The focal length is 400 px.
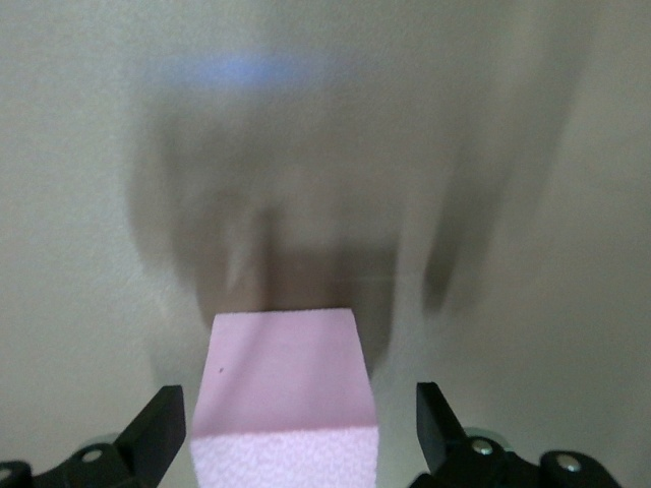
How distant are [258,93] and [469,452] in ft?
0.41

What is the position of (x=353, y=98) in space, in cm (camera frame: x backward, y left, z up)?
(-13.5, -0.9, 5.1)

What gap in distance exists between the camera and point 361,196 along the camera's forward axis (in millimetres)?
152

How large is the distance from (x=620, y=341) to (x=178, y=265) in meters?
0.22

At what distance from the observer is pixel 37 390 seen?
16.9cm

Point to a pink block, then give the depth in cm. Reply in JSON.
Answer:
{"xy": [285, 391], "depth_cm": 12.7}

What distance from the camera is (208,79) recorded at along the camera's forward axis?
4.94 inches

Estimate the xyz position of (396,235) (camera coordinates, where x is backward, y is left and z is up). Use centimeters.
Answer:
(-16.1, -2.8, 0.4)

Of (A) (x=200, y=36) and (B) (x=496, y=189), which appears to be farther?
(B) (x=496, y=189)

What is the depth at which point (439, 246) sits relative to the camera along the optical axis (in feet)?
0.54

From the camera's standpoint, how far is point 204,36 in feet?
0.39

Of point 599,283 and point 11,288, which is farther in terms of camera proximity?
point 599,283

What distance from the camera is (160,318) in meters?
0.16

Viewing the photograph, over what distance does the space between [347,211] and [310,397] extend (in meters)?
0.07

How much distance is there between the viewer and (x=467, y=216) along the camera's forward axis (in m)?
0.16

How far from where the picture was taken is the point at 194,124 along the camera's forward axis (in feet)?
0.43

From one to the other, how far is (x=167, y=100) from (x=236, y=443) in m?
0.11
